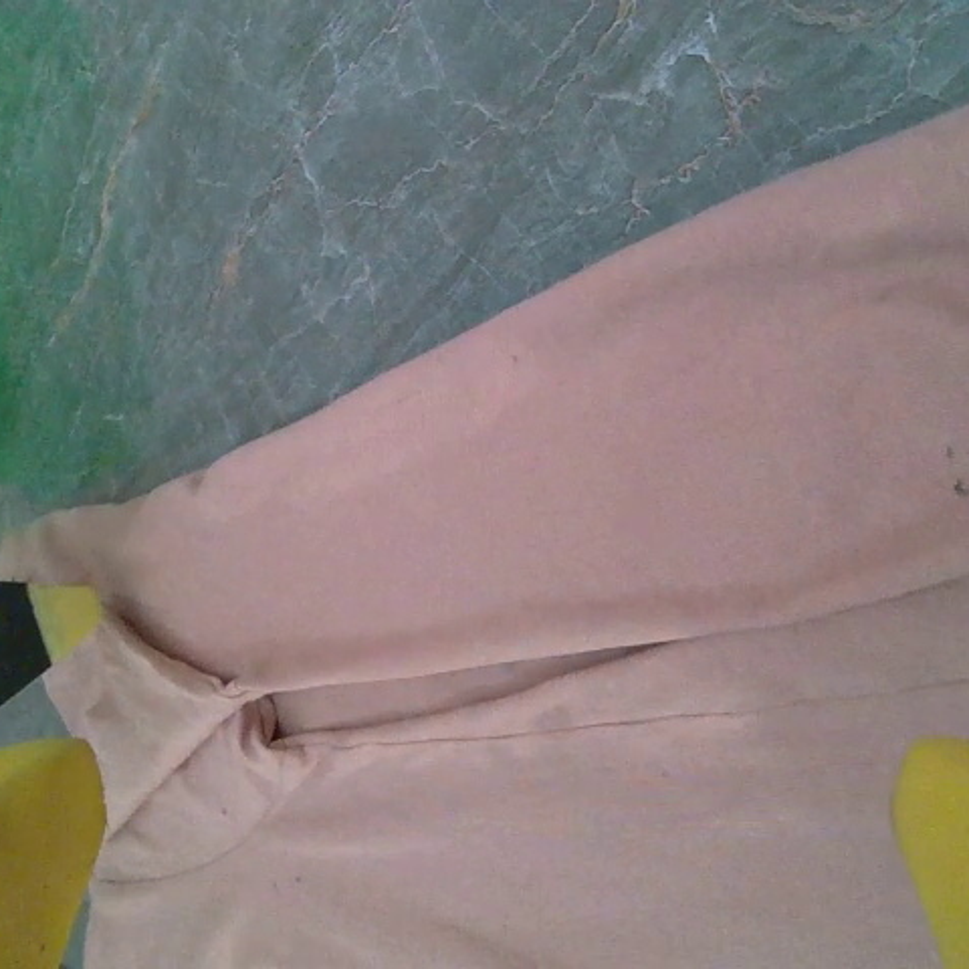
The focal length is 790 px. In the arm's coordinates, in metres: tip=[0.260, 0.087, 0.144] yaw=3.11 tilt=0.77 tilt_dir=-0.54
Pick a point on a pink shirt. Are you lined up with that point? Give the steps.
Pink shirt: at (689, 525)
Going straight down, the gripper lands at: (840, 579)
Gap right in the image: about -0.040 m
Gap up in the image: about 0.009 m
Image right, in the arm's axes = (cos(yaw), sin(yaw)) = (cos(3.11), sin(3.11)) = (-1.000, 0.032)
Image up, in the arm's axes = (-sin(yaw), cos(yaw)) = (-0.032, -1.000)
Move = gap right * image right + gap up * image up = -0.040 * (-1.000, 0.032) + 0.009 * (-0.032, -1.000) = (0.040, -0.010) m
Goal = tip + move = (0.260, 0.087) + (0.040, -0.010) = (0.300, 0.077) m
Distance to move = sqrt(0.040^2 + (-0.010)^2) = 0.041 m
Lined up (within 0.02 m)? 0.041 >= 0.02, so no
